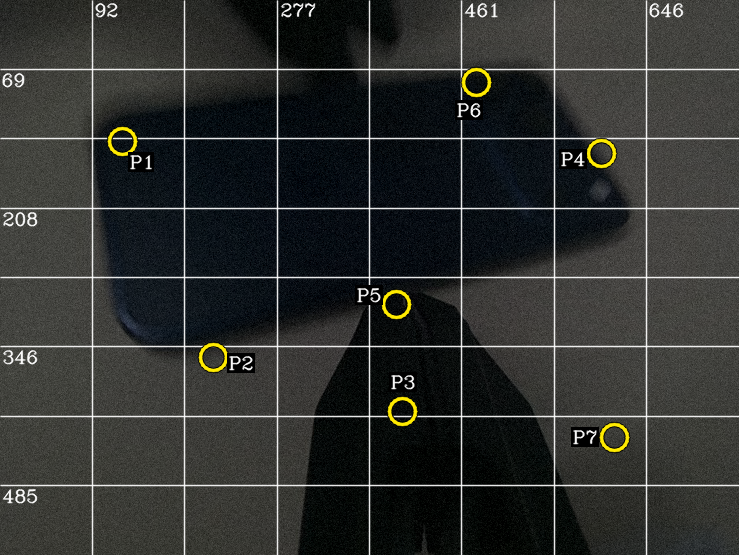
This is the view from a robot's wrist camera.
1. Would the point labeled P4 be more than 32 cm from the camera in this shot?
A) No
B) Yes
A
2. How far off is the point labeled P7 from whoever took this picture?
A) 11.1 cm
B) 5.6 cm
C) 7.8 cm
A
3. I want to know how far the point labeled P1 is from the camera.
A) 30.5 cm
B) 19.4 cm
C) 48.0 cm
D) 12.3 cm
D
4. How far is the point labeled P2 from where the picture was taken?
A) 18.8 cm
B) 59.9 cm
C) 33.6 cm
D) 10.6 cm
D
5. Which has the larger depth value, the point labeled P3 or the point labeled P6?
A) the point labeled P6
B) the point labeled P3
A
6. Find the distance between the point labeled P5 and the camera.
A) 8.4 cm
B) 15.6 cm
A
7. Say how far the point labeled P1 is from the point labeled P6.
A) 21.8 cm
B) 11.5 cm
B
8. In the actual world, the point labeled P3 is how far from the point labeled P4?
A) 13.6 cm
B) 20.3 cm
A
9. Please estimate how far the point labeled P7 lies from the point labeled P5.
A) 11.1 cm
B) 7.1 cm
B
